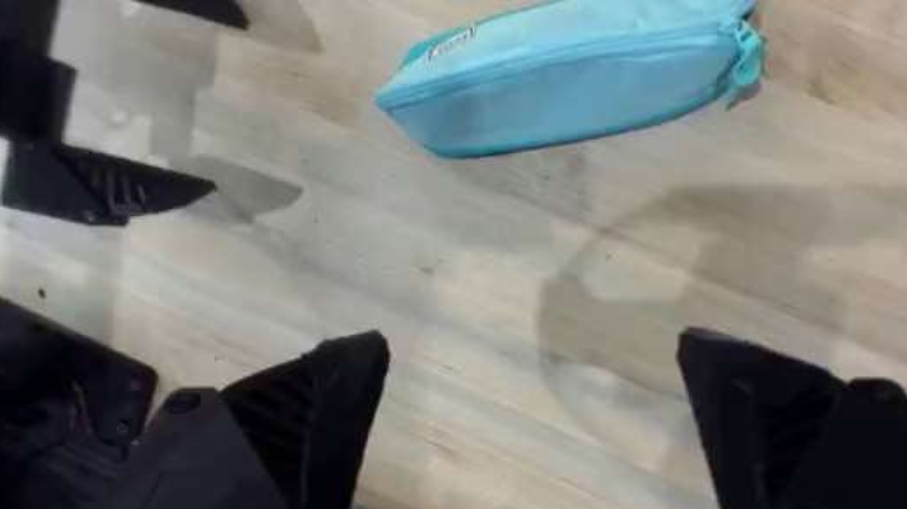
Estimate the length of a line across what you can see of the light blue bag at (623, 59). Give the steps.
Physical span ≈ 22.2 cm
Edge pixels: (377, 102), (758, 36)
Apparent span = sqrt((758 - 377)^2 + (102 - 36)^2) = 387 px
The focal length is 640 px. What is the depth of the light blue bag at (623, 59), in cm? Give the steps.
Distance from the camera = focal length * physical span / apparent span = 640 * 22.2 / 387 = 36.7 cm
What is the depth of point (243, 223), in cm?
49.4
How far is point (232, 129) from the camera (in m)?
0.484
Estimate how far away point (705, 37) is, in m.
0.343
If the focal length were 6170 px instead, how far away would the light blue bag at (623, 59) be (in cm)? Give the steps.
Distance from the camera = focal length * physical span / apparent span = 6170 * 22.2 / 387 = 353.9 cm
